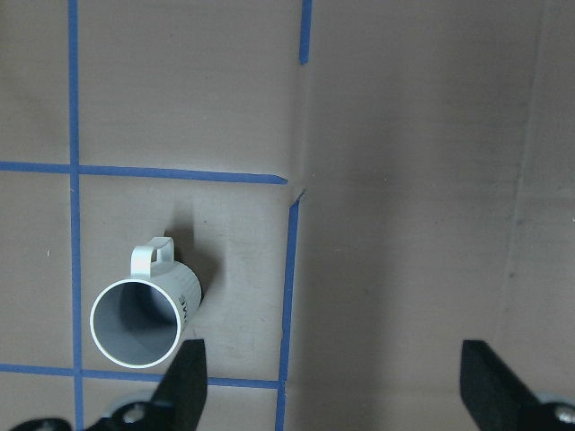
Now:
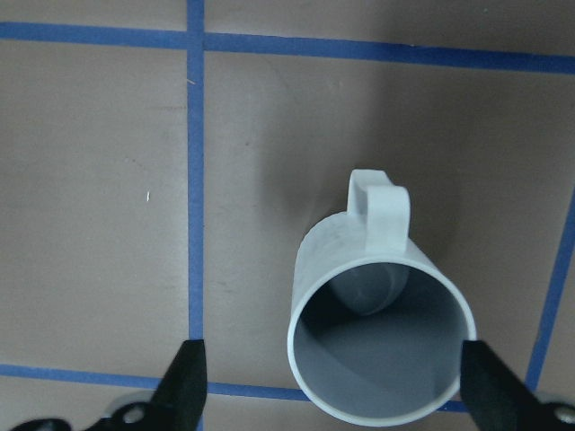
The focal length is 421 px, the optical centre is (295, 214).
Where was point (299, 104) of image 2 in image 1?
[131, 201]
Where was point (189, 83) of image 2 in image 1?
[71, 191]
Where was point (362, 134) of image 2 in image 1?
[166, 217]
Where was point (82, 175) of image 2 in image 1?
[11, 241]
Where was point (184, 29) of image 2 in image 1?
[68, 163]
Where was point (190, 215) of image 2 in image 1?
[73, 263]
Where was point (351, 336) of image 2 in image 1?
[159, 332]
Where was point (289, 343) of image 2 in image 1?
[92, 321]
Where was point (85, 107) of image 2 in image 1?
[14, 203]
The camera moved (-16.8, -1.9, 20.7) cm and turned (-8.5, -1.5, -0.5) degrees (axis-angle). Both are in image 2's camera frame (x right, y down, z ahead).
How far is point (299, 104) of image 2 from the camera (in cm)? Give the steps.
Match in image 1: (131, 201)
Lens distortion: small
With the camera's turn undone = (131, 201) rotated by (8.5, 1.5, 0.5) degrees = (141, 137)
Disparity in x = 141 − 299 = -158 px
Pixels from centre = 141 − 295 = -154 px
Depth = (focal length × move right − pixels from centre × move ahead) ÷ disparity = (421 × (-16.8) − (-154) × 20.7) ÷ (-158) = (-7072.8 − (-3187.8)) ÷ (-158) = -3885 ÷ (-158) = 24.6 cm
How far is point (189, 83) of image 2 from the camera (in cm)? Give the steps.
Match in image 1: (71, 191)
Lens distortion: small
With the camera's turn undone = (71, 191) rotated by (8.5, 1.5, 0.5) degrees = (81, 126)
Disparity in x = 81 − 189 = -108 px
Pixels from centre = 81 − 295 = -214 px
Depth = (focal length × move right − pixels from centre × move ahead) ÷ disparity = (421 × (-16.8) − (-214) × 20.7) ÷ (-108) = (-7072.8 − (-4429.8)) ÷ (-108) = -2643 ÷ (-108) = 24.5 cm
